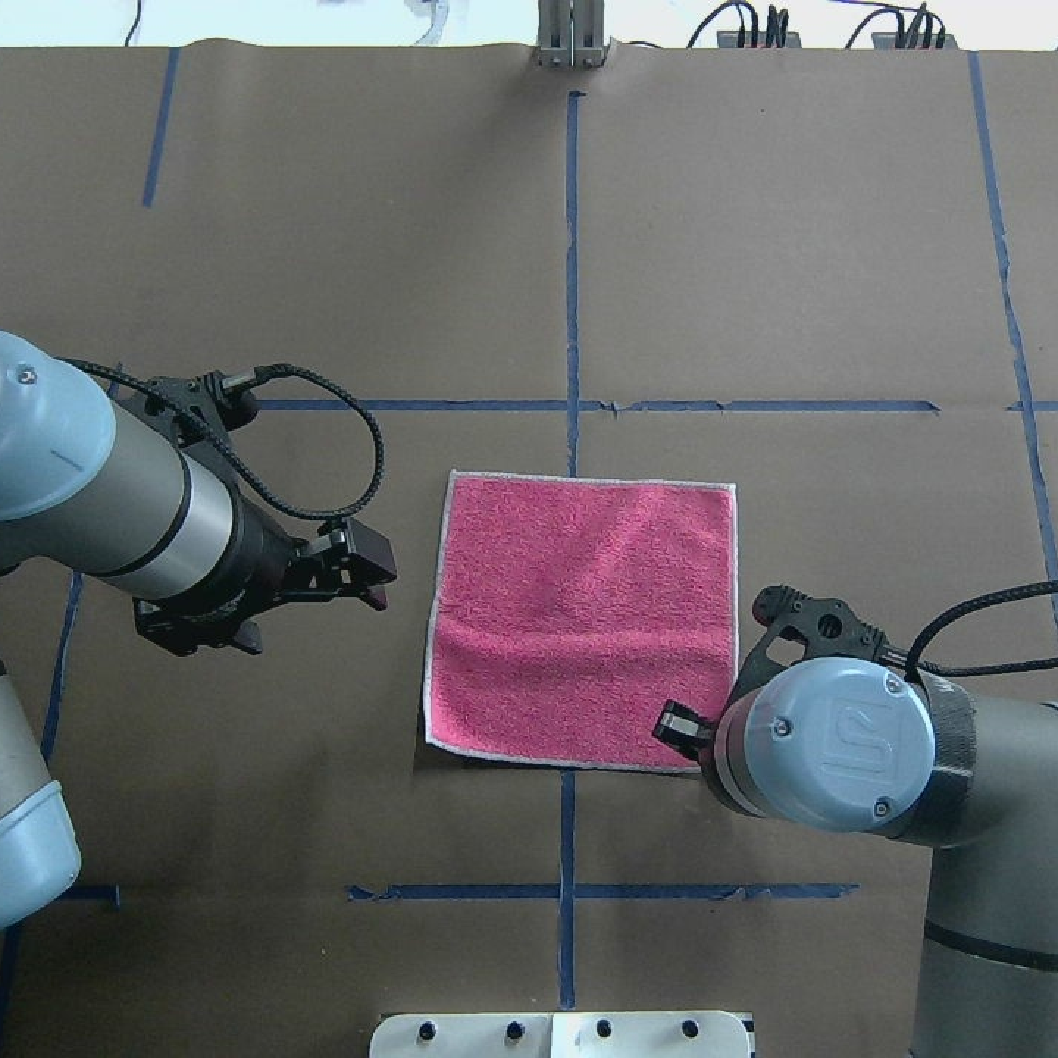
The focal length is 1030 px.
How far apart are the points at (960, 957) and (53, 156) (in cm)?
102.1
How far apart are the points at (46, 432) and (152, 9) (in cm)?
101.8
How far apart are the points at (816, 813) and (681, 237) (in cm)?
65.1
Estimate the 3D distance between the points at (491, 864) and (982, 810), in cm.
40.6
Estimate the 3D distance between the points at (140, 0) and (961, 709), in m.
1.219
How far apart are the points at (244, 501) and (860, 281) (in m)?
0.619
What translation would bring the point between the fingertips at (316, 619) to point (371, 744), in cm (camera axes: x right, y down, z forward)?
1.6, 10.5, 9.6
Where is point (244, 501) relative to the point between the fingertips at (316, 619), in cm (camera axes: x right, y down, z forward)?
0.0, -7.6, -14.2
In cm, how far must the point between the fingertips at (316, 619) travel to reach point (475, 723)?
16.4
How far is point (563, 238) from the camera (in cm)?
96.1
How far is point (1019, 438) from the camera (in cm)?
89.1
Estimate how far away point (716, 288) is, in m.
0.938
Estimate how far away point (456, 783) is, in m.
0.786
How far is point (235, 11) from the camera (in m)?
1.195
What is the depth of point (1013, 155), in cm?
99.2
